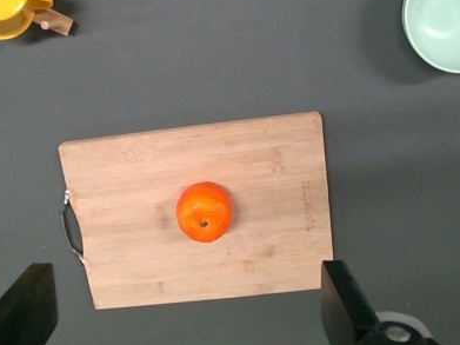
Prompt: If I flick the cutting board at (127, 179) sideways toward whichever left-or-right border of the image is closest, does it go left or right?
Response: left

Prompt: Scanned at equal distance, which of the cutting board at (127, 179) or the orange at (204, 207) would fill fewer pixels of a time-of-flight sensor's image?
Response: the orange

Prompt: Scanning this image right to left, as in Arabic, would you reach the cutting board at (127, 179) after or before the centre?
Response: after

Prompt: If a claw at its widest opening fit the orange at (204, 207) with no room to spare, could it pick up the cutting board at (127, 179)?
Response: no

